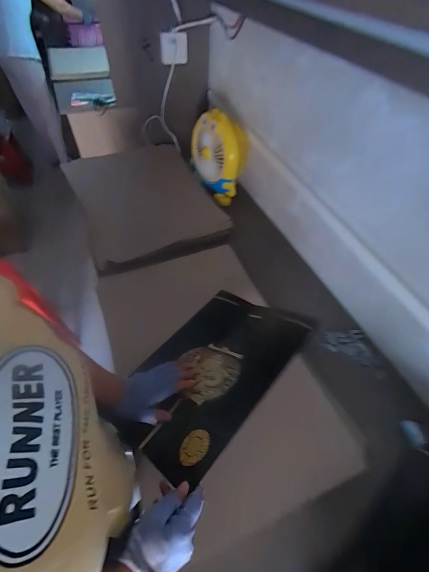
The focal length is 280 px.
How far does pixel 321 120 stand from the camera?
723 mm

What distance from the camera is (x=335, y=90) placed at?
0.629m

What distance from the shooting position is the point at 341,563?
45.5cm

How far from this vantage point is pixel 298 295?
805 millimetres

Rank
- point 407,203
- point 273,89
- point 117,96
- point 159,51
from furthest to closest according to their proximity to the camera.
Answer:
point 117,96 > point 159,51 > point 273,89 > point 407,203

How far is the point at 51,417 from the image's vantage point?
21.9 cm

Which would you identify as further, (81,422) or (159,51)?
(159,51)

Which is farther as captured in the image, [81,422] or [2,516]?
[81,422]

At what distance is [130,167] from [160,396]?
1.191m

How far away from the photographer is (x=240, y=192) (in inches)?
43.16

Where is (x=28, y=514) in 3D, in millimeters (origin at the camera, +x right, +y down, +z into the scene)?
(-116, 143, 174)

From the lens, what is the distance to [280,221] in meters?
0.979

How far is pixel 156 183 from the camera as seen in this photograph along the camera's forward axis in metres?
1.340

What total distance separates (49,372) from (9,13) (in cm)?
277.1

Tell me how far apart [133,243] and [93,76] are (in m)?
1.021

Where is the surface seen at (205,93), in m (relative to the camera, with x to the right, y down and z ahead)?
(-0.037, -0.767, 1.114)

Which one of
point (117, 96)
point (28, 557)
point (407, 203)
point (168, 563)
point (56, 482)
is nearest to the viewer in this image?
point (28, 557)

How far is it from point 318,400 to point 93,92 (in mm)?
1972

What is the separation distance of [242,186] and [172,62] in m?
0.528

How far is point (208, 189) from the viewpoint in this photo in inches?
41.61

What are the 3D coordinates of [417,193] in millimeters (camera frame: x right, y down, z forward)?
(390, -177, 536)

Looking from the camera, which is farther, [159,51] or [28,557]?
[159,51]

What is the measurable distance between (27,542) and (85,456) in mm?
65
